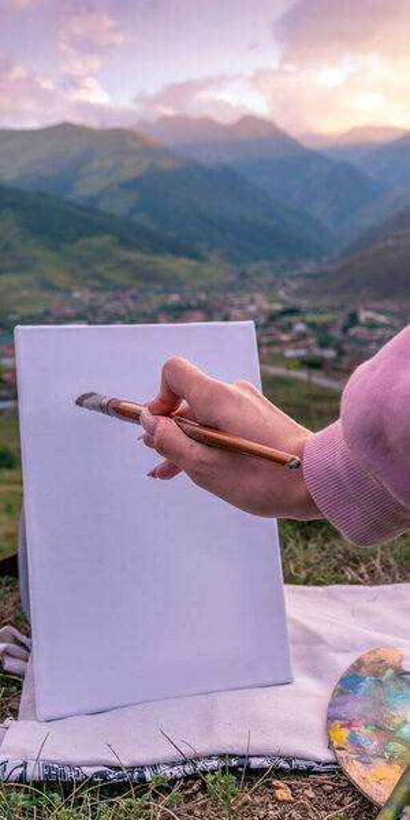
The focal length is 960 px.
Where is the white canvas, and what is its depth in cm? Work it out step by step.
Position in the image: (137, 530)
Opposite edges: (93, 328), (170, 694)
Size in the image = √((170 - 93)² + (694 - 328)²) = 374 px
Real size ≈ 38.4 cm
Distance from the camera = focal length × real size / size in the image = 960 × 38.4 / 374 = 98.6 cm
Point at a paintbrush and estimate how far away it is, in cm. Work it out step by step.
Position in the image: (187, 428)
Opposite edges: (78, 398), (299, 463)
Size in the image = √((299 - 78)² + (463 - 398)²) = 230 px
Real size ≈ 19.3 cm
Distance from the camera = focal length × real size / size in the image = 960 × 19.3 / 230 = 80.6 cm
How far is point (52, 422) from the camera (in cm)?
97.9
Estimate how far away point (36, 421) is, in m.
0.98
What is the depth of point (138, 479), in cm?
99.5
